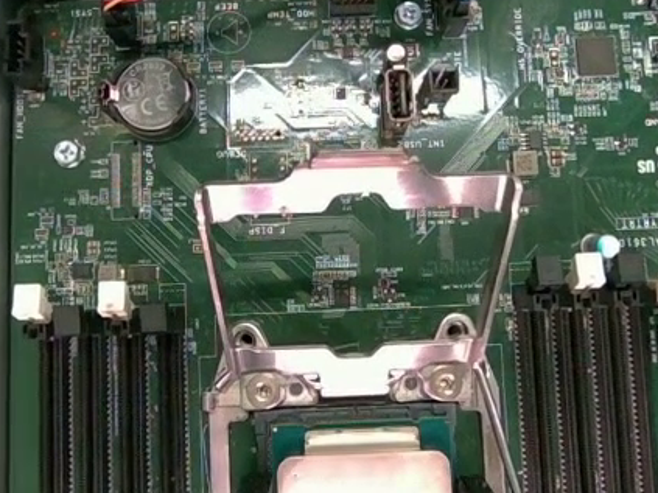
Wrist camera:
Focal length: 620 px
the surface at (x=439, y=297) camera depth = 16.5 centimeters
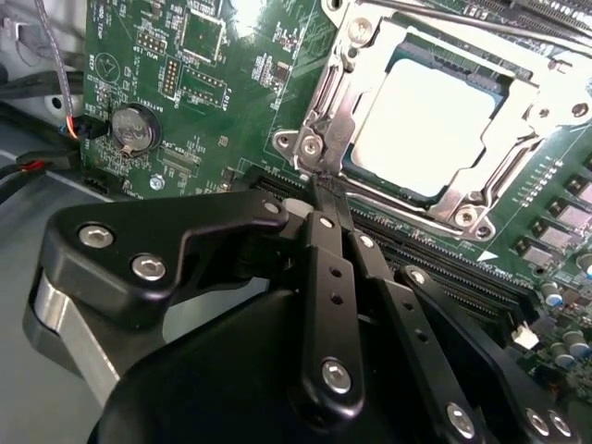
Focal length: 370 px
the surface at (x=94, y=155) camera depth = 18.4 centimeters
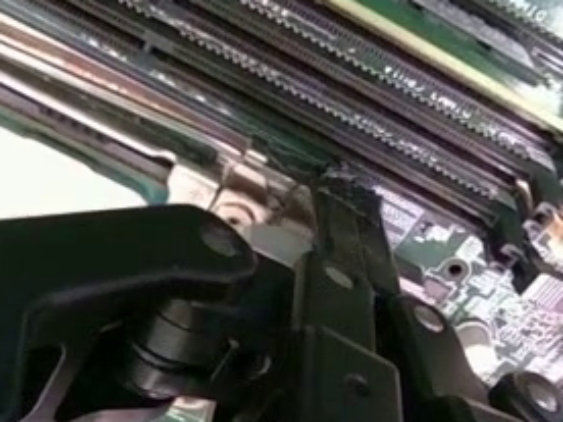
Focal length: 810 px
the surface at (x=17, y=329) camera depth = 8.2 centimeters
